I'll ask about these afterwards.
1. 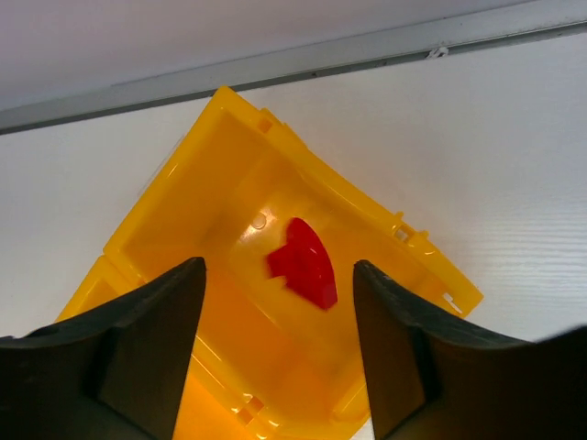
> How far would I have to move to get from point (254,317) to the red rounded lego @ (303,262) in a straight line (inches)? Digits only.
2
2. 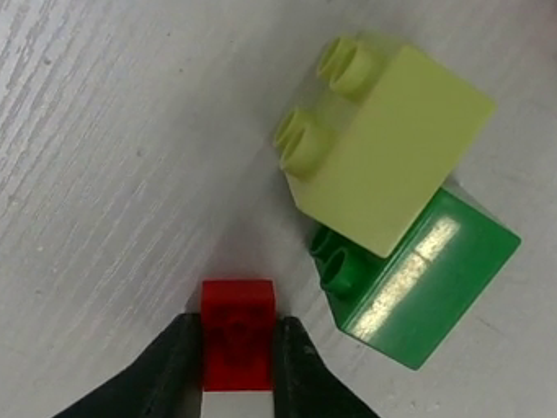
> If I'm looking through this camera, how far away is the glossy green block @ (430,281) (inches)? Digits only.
4
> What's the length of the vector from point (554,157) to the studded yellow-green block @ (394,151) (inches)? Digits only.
2
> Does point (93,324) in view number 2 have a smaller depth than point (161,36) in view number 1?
yes
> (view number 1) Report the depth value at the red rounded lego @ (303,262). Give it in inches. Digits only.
10
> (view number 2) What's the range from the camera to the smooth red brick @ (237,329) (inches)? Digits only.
5
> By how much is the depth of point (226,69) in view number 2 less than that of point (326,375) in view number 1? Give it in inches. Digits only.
5
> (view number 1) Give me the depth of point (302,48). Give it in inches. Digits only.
11
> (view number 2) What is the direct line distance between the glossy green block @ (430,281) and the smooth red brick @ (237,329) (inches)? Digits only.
2
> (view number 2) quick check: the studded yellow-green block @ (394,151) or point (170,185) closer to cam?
studded yellow-green block @ (394,151)
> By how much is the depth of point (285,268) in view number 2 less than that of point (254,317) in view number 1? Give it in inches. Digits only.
4
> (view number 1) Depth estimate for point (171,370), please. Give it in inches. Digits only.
4
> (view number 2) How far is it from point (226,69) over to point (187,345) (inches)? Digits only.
2
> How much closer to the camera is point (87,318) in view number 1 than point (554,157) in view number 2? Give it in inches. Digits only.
2
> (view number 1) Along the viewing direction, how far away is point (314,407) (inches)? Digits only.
8
